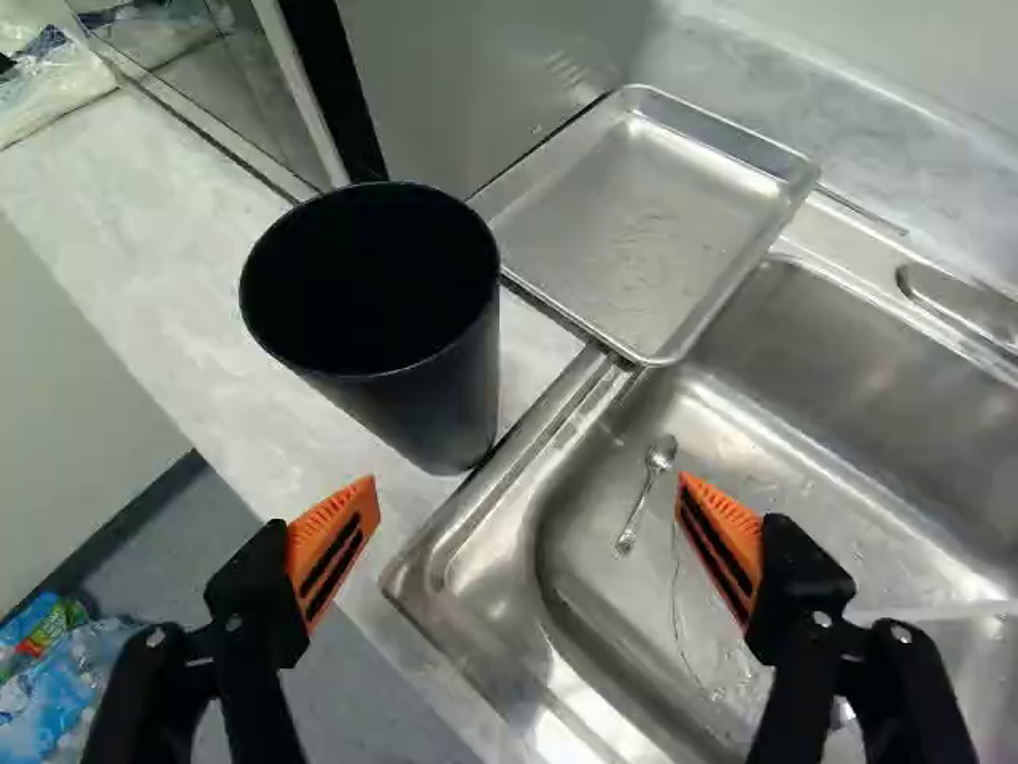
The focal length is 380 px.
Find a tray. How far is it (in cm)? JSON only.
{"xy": [637, 223], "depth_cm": 36.9}
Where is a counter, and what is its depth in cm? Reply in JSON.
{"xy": [193, 287], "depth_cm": 32.8}
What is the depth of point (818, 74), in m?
0.351
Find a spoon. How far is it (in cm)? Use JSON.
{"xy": [640, 502], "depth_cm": 47.0}
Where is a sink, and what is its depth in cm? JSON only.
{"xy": [479, 527], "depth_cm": 26.0}
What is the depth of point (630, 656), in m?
0.398
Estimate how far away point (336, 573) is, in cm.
14.4
